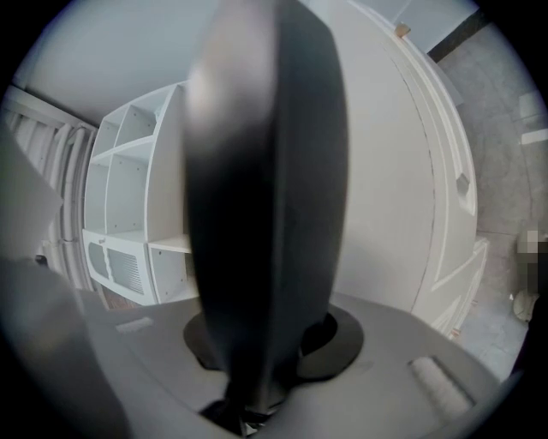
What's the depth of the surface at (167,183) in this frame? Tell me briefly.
Roughly 44.1 centimetres.
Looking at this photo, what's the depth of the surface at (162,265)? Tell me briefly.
Depth: 40.4 centimetres.
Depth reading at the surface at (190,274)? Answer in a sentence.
It's 65.8 centimetres away.
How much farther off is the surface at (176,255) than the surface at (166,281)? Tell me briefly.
Looks like 8.6 centimetres.
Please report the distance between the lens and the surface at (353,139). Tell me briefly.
56.5 centimetres.
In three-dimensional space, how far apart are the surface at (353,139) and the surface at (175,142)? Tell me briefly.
approx 86.7 centimetres
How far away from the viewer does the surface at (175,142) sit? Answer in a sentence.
Its depth is about 44.0 centimetres.
